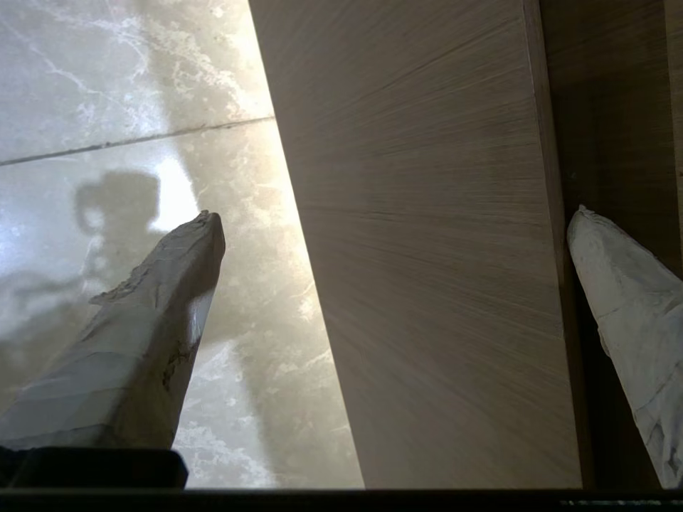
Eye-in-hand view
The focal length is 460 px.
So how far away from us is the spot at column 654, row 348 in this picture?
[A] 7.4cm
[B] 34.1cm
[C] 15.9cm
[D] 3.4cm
[A] 7.4cm
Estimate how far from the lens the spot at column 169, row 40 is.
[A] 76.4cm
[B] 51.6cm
[B] 51.6cm
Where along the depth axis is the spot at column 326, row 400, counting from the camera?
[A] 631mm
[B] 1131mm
[A] 631mm
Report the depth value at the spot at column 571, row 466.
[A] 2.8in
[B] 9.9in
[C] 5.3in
[C] 5.3in
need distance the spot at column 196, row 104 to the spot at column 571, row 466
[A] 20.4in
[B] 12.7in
[A] 20.4in
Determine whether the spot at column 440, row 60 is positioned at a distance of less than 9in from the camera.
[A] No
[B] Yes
[B] Yes
